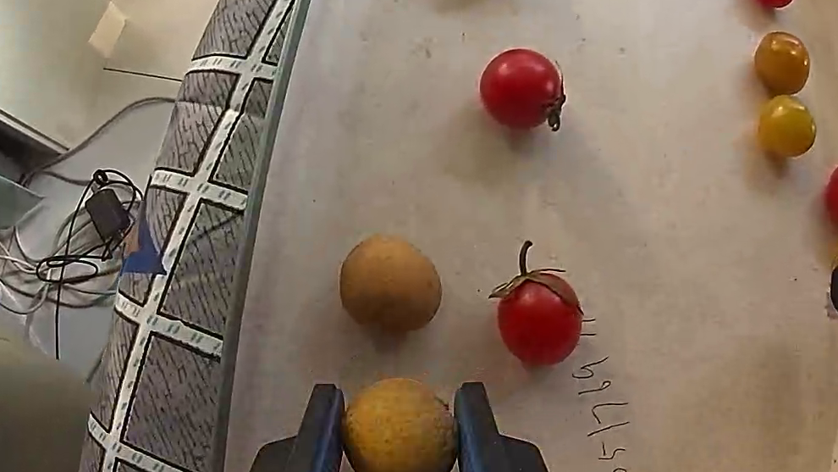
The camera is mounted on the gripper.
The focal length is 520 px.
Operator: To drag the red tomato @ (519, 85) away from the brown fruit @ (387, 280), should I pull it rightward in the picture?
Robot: Yes.
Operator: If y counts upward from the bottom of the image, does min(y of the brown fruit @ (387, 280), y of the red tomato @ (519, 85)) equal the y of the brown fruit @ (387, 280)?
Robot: Yes.
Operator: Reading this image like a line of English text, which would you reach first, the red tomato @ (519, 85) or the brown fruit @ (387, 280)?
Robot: The brown fruit.
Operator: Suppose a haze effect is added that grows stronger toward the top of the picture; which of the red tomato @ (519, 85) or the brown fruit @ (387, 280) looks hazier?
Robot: The red tomato.
